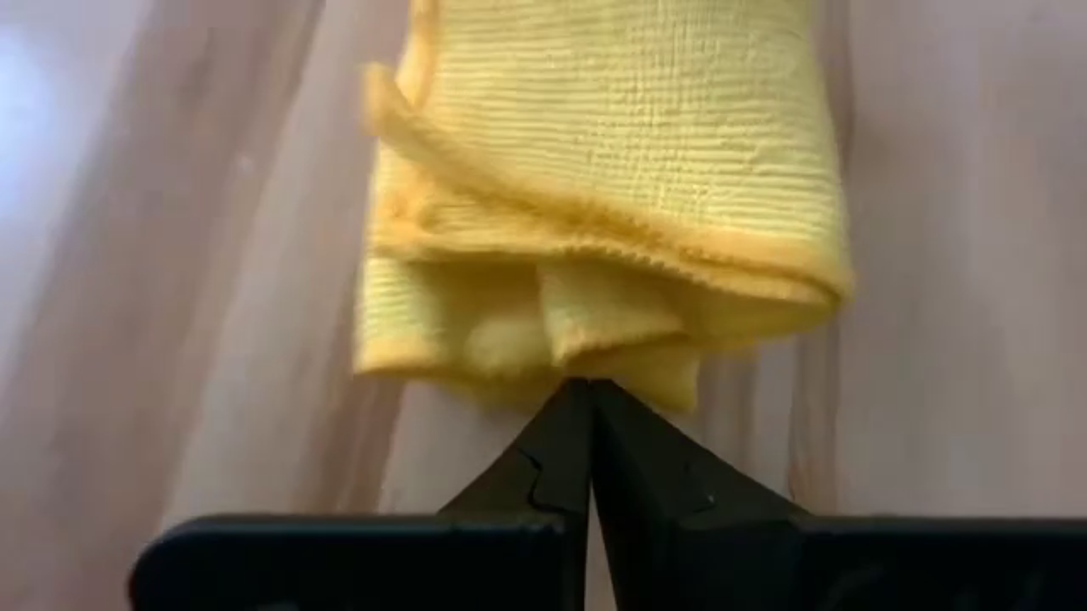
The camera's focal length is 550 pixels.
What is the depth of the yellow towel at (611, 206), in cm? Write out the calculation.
True span ≈ 8.1 cm
Endpoints: (369, 206), (844, 206)
Span in pixels = 844 - 369 = 475 px
Depth = focal length * true span / span in pixels = 550 * 8.1 / 475 = 9.4 cm
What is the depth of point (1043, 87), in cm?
14.8
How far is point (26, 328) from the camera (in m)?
0.124
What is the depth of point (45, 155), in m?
0.132
